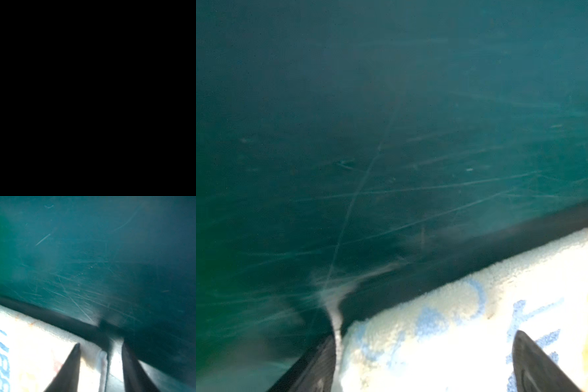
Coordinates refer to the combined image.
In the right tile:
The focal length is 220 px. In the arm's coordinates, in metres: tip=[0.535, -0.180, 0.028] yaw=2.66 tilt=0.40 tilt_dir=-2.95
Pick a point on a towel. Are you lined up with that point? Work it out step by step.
Towel: at (556, 287)
Spot straight below the gripper: (417, 318)
Offset right in the image ≈ 0.080 m
Offset up in the image ≈ 0.001 m
Image right, in the arm's axes = (cos(yaw), sin(yaw)) = (cos(2.66), sin(2.66)) = (-0.886, 0.463)
Image up, in the arm's axes = (-sin(yaw), cos(yaw)) = (-0.463, -0.886)
Move = offset right · image right + offset up · image up = 0.080 · (-0.886, 0.463) + 0.001 · (-0.463, -0.886) = (-0.071, 0.036) m
Target = tip + move = (0.535, -0.180) + (-0.071, 0.036) = (0.464, -0.144) m
Length of the move = √((-0.071)² + 0.036²) = 0.080 m
Lined up (within 0.02 m)? 0.080 ≥ 0.02, so no
